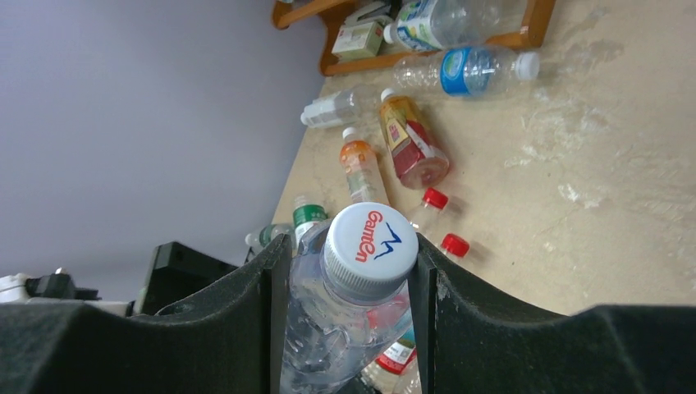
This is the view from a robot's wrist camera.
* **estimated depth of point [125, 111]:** 66 cm
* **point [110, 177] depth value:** 68 cm
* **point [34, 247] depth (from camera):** 65 cm
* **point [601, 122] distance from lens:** 38 cm
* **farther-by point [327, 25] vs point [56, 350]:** 76 cm
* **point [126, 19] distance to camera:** 61 cm
